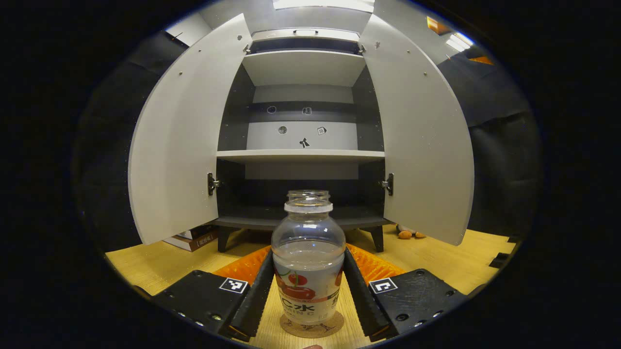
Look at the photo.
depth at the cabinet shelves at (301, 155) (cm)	37.6
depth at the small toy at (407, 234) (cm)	42.6
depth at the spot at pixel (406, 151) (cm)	28.0
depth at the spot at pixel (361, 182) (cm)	56.8
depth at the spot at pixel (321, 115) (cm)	61.4
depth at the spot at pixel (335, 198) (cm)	61.9
